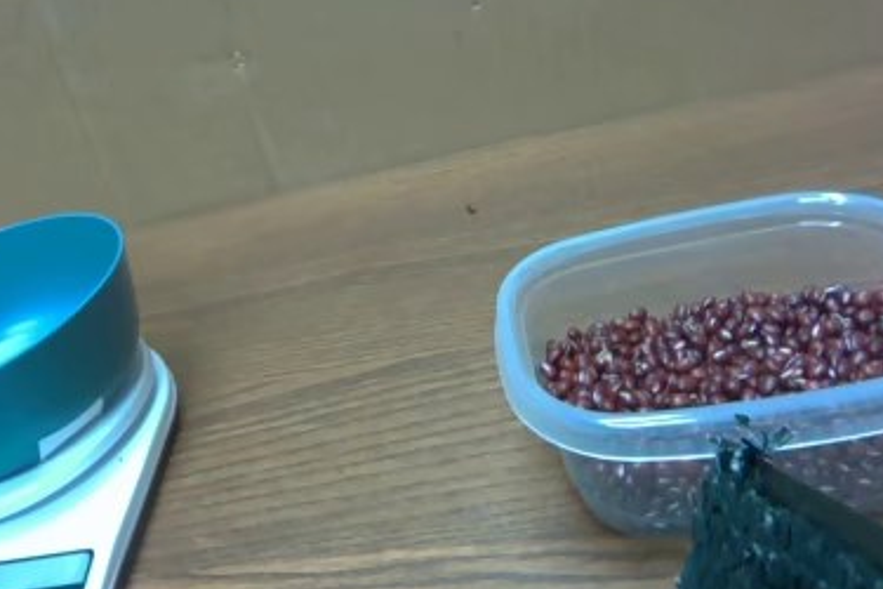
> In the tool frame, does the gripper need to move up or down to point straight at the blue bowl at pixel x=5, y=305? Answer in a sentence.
In the gripper's own frame, the vertical direction toward the blue bowl at pixel x=5, y=305 is down.
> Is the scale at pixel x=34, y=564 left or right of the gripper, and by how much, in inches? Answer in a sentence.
For the fingers to line up with the scale at pixel x=34, y=564, the hand should shift 5.1 inches left.
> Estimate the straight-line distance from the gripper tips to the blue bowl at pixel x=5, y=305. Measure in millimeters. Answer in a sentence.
The blue bowl at pixel x=5, y=305 sits 407 millimeters from the gripper's fingertips.
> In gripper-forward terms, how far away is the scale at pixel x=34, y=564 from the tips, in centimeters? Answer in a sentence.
Ignoring sideways offset, the scale at pixel x=34, y=564 is ahead of the fingertips along the gripper's pointing direction by 15.9 centimeters.
